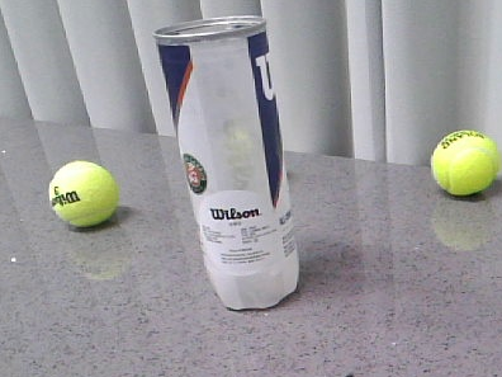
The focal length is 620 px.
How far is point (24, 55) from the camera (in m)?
1.00
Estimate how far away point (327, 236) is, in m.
0.60
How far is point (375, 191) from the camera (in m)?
0.69
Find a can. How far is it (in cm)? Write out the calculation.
Pixel: (233, 168)
Edges: (184, 174), (281, 153)
Apparent size = sqrt((281 - 184)^2 + (174 - 153)^2) = 99 px
Real size: about 6.8 cm
Depth = focal length * real size / apparent size = 620 * 6.8 / 99 = 42.6 cm
